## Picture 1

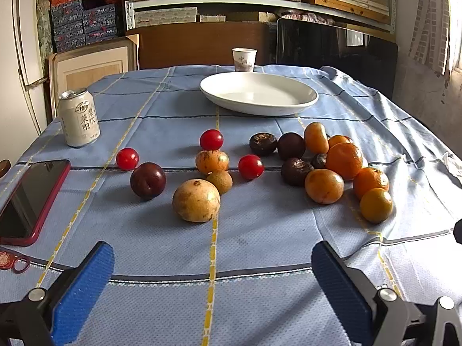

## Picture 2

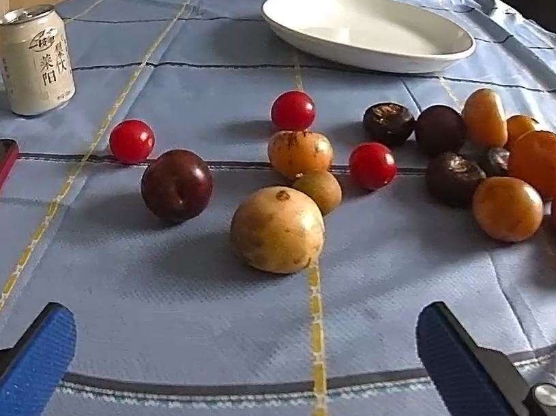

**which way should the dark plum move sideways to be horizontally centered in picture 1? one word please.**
Right.

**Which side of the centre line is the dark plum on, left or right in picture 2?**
Left.

